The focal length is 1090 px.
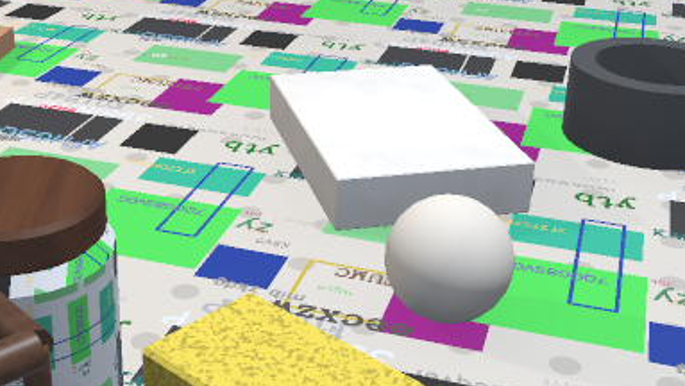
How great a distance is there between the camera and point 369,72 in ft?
2.280

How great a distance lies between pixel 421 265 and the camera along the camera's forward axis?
1.511 ft

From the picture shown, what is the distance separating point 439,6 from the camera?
0.942 metres

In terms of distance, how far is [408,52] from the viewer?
82.7 cm

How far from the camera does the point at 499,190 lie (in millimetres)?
581

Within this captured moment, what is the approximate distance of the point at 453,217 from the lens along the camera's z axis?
464 millimetres

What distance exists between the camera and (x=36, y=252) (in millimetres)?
320

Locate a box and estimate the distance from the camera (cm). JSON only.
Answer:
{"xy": [394, 143], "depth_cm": 59.3}
